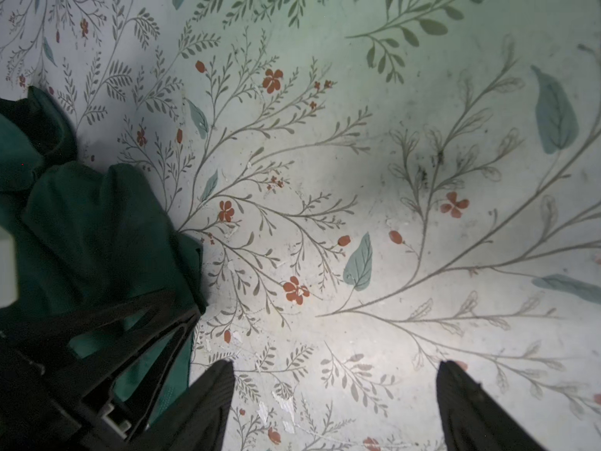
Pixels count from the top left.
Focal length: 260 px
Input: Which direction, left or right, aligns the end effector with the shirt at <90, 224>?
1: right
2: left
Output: 2
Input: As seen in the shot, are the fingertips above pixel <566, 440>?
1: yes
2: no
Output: 1
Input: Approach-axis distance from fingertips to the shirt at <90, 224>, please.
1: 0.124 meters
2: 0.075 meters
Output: 1
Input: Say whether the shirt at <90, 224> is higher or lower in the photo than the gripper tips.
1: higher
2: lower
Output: 1
